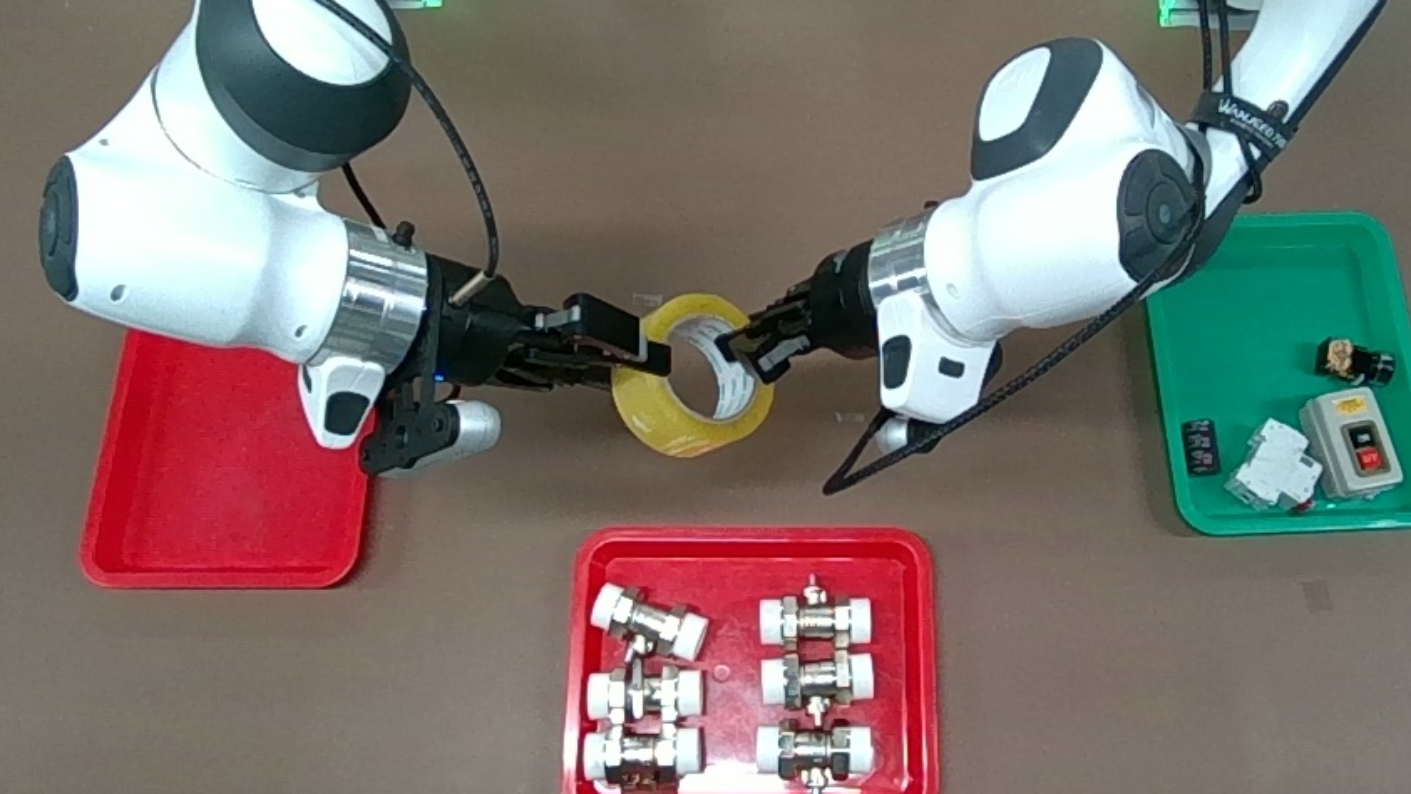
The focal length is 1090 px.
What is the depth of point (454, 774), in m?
0.995
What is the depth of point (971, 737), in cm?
100.5
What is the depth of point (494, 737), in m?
1.006
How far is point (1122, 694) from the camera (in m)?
1.018
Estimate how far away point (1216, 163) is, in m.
0.664
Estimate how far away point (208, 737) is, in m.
1.004
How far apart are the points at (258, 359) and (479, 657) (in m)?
0.392
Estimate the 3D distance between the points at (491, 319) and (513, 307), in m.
0.018
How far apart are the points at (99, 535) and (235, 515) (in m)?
0.123
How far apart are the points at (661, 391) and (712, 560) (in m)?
0.335
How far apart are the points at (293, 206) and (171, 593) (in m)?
0.608
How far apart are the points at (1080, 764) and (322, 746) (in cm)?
69.5
